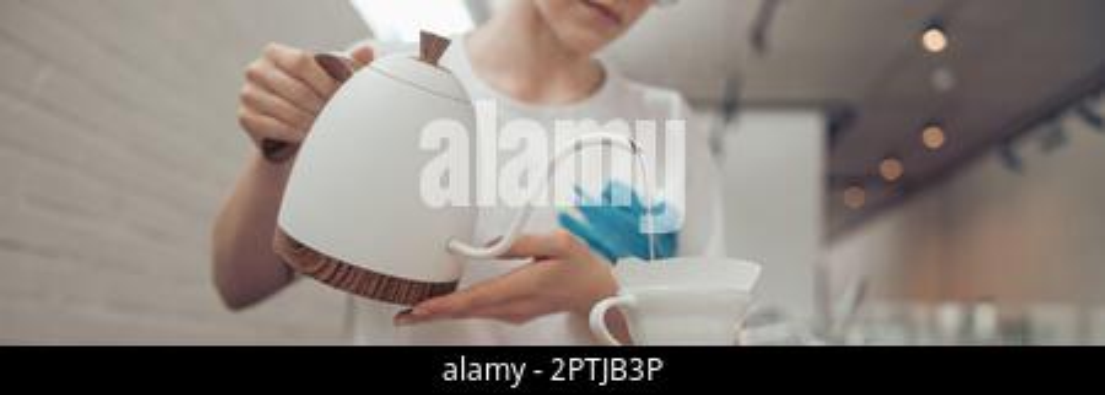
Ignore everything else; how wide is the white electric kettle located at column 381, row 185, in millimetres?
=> 207 millimetres
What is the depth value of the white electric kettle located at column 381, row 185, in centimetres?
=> 121.2 centimetres
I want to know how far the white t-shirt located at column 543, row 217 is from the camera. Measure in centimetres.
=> 131.3 centimetres
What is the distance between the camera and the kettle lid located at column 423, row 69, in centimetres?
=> 124.1 centimetres
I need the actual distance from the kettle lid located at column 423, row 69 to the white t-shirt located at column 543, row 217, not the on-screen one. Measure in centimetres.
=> 16.7 centimetres
